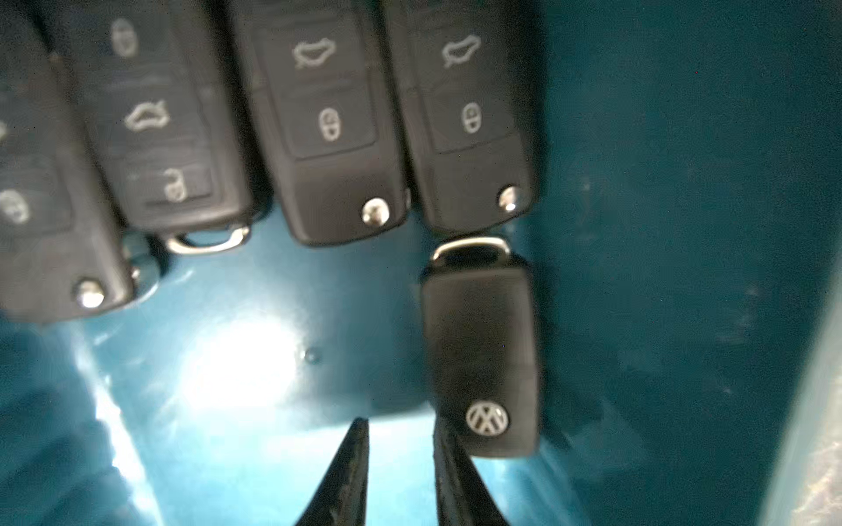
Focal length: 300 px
Q: From the wrist camera, does the black car key @ <311, 59> show up left or right of the gripper?
A: With the gripper as reference, the black car key @ <311, 59> sits to the left.
Q: Quick check: fingertips to the fob @ <478, 305>, along the approach axis, how far, in cm?
A: In the gripper's forward direction, the gap from the tips to the fob @ <478, 305> measures 0.5 cm.
Q: how far do the fingers have to go forward to get to the black car key @ <311, 59>
Use cm.
A: The axial distance from the jaws to the black car key @ <311, 59> is 1.2 cm.
Q: How big is the sideways gap from the hand to the fob @ <478, 305>, and which way, in cm?
A: Relative to the jaws, the side-to-side position of the fob @ <478, 305> is 1.9 cm right.
